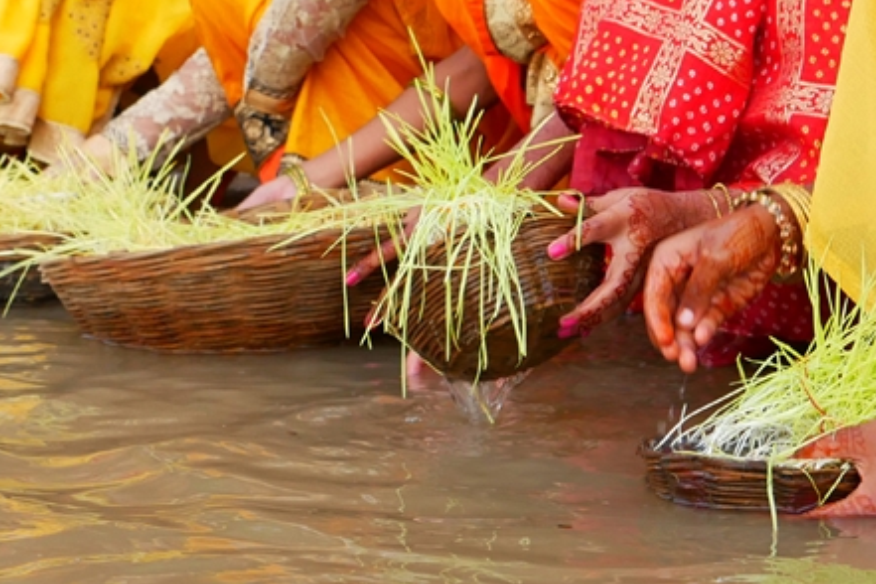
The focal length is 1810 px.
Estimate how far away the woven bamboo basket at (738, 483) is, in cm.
229.5
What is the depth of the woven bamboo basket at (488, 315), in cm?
277.0
